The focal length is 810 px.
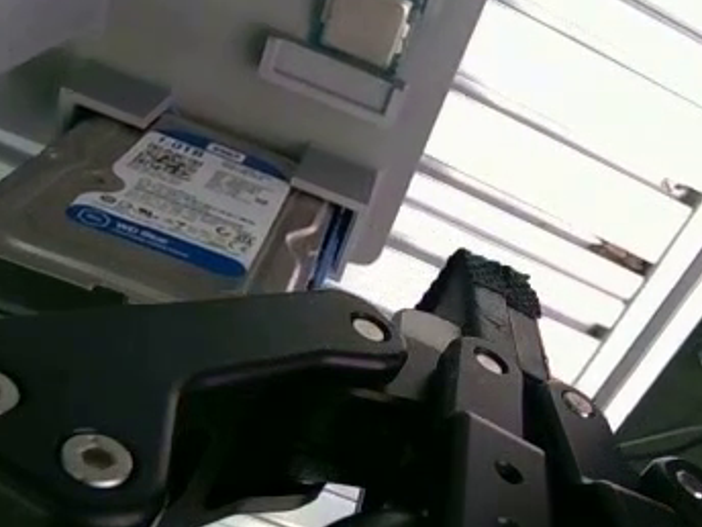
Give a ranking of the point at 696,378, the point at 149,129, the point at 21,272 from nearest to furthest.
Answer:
the point at 21,272 < the point at 149,129 < the point at 696,378

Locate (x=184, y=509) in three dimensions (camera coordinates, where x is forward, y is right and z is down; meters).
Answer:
(0.094, -0.019, 0.029)

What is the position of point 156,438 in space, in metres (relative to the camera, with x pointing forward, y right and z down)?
(0.077, -0.018, 0.017)

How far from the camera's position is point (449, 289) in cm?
16.0

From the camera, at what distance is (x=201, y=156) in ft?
1.093

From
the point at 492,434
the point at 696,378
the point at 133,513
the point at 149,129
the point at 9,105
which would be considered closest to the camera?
the point at 133,513

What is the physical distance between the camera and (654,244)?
1.222 feet

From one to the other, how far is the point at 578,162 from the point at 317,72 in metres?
0.121

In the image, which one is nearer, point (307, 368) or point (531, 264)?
point (307, 368)

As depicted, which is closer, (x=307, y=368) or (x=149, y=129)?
(x=307, y=368)

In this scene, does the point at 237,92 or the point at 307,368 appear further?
the point at 237,92

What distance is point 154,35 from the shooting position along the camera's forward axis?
0.353 metres

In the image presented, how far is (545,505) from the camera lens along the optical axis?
88 millimetres

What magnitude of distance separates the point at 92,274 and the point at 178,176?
0.265 feet

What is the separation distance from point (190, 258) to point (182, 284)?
1.6 cm

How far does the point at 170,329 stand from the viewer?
0.311 feet

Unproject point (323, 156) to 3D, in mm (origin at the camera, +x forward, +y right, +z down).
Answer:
(361, -11, -46)

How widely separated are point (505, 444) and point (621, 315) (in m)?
0.317

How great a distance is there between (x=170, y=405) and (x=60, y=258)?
0.173 metres

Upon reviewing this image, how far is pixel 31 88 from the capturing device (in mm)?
373

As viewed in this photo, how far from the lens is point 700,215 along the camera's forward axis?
363mm

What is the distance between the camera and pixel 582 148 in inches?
14.08

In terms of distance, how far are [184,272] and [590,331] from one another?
0.735ft
